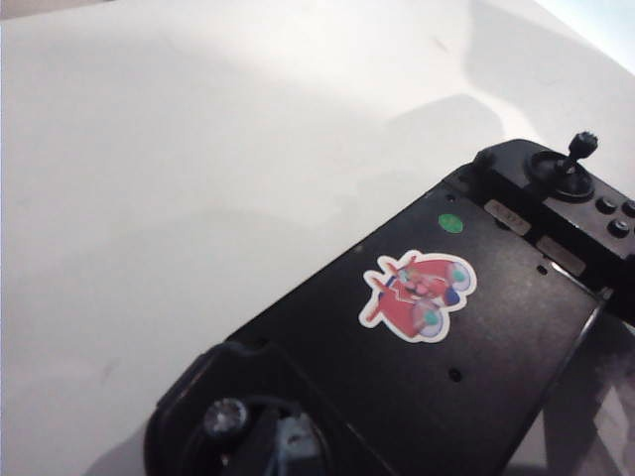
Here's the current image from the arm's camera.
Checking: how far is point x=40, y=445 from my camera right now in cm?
12.8

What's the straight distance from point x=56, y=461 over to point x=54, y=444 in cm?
0.5

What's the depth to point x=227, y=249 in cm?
17.9

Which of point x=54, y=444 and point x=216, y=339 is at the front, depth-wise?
point x=54, y=444

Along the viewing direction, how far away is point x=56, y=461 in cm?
12.7

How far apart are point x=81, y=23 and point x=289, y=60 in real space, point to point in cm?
10.5

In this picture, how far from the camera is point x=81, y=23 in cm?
22.4

